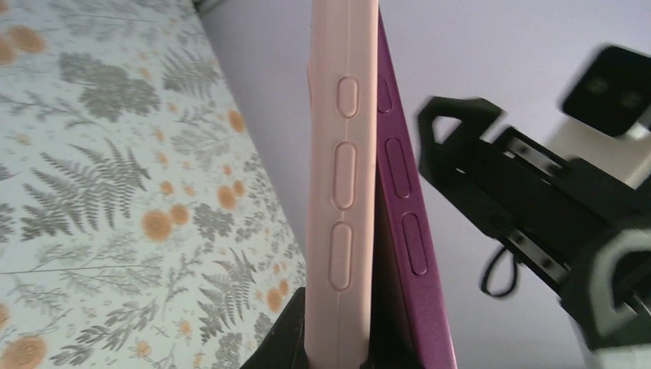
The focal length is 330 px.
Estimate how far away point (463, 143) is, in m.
0.21
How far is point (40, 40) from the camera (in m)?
0.36
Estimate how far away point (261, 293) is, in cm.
55.6
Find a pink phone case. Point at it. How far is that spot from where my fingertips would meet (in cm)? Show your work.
Where the fingertips would meet: pixel (333, 303), depth ≈ 9.5 cm
Pink phone case: pixel (341, 177), depth ≈ 5.9 cm
Forward = object depth - fingertip depth = 5.9 - 9.5 = -3.6 cm
Right of the fingertips ≈ 0.1 cm
Down from the fingertips ≈ -3.5 cm
Total distance = sqrt(forward^2 + right^2 + down^2) = sqrt((-3.6)^2 + 0.1^2 + (-3.5)^2) = 5.0 cm
